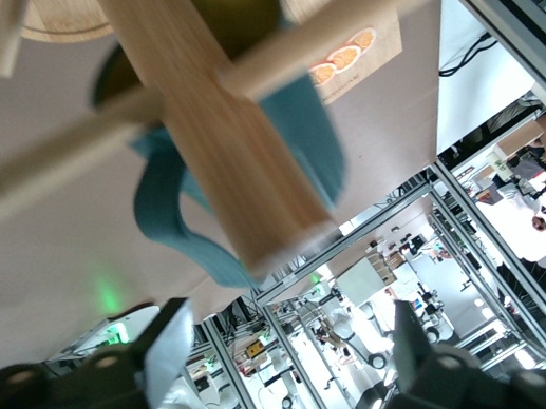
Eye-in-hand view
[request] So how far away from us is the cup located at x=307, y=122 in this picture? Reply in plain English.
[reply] The cup located at x=307, y=122 is at a depth of 5.4 inches.
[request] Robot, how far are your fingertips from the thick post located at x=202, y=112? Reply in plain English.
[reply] The straight-line distance between the gripper tips and the thick post located at x=202, y=112 is 4.0 inches.
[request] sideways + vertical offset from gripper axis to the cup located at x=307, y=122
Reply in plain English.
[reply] The horizontal and vertical correction to target the cup located at x=307, y=122 is 0.3 inches to the right and 3.2 inches up.
